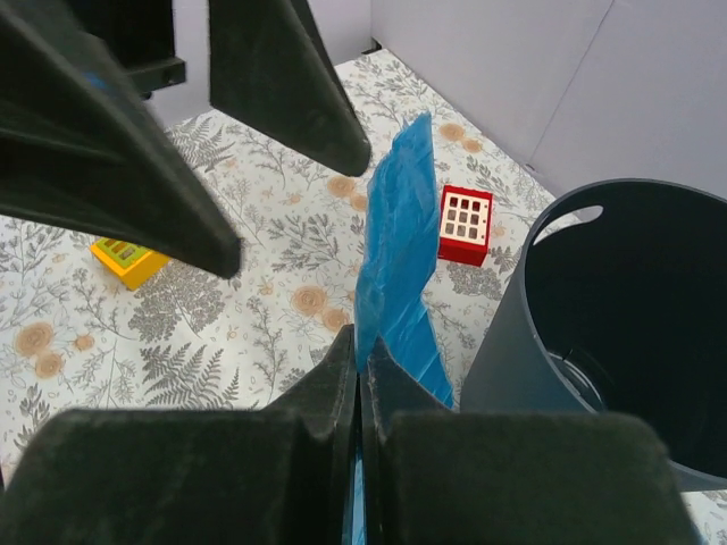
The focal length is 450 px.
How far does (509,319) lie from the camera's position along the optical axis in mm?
277

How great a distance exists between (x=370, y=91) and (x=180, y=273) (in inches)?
16.79

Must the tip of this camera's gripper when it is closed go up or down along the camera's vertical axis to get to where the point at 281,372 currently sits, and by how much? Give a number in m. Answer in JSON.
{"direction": "down", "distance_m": 0.082}

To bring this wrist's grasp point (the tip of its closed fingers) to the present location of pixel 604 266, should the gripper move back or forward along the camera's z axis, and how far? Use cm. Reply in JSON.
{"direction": "forward", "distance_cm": 21.4}

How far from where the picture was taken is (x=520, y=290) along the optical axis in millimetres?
250

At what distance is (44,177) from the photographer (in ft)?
0.388

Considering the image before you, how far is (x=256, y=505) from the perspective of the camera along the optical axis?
3.0 cm

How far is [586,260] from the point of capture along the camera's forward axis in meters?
0.360

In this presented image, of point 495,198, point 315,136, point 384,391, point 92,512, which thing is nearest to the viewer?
point 92,512

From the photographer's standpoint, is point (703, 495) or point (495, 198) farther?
point (495, 198)

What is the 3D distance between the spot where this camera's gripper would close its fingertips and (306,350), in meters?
0.349

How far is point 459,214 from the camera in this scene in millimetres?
552

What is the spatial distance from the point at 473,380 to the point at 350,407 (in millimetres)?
345

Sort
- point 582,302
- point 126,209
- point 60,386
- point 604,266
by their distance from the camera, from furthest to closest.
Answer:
point 60,386, point 582,302, point 604,266, point 126,209

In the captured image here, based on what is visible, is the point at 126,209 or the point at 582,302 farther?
the point at 582,302

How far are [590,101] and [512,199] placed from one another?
0.148 m

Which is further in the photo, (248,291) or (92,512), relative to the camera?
(248,291)

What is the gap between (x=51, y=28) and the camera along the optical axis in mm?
89

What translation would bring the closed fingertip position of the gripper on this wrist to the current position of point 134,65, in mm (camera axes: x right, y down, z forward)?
(-83, -97, 12)

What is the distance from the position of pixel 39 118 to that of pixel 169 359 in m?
0.415

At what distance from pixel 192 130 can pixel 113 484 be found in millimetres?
721

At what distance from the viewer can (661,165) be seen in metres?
0.486

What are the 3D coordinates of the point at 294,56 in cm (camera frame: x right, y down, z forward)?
(-2.4, -7.6, 15.1)

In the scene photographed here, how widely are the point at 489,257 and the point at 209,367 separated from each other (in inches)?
13.93

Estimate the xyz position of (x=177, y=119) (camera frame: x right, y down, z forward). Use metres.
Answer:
(-0.309, -0.262, 0.735)

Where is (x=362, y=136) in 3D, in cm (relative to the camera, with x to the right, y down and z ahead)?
(0.0, -5.0, 15.8)

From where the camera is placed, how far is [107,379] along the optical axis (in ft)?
1.520
